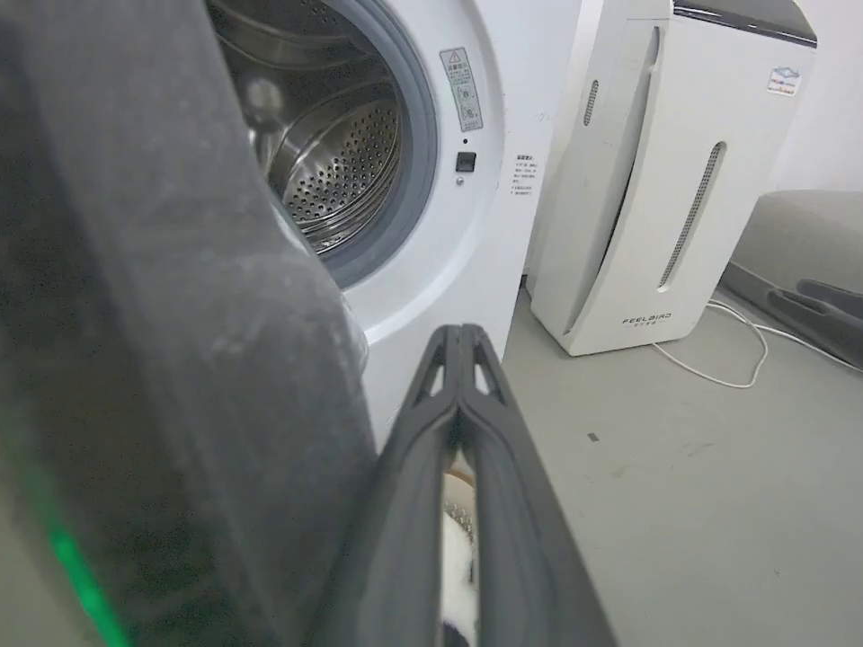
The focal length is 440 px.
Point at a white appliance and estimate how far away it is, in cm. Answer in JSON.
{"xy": [701, 64], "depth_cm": 68.4}
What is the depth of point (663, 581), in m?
0.602
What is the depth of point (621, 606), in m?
0.566
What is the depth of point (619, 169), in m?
0.798
